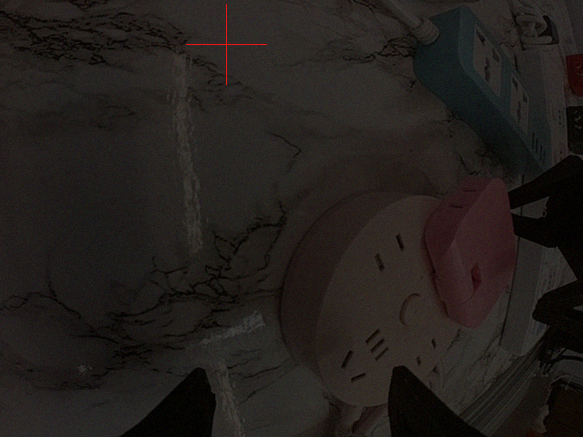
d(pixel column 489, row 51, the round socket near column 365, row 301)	159 millimetres
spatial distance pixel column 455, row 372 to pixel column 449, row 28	249 millimetres
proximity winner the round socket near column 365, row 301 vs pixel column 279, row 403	the round socket near column 365, row 301
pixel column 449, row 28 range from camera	128 millimetres
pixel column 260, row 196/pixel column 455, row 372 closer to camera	pixel column 260, row 196
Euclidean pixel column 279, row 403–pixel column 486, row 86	199 millimetres
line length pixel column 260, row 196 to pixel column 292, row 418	115 millimetres
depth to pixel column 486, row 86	136 millimetres
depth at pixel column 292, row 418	139 millimetres
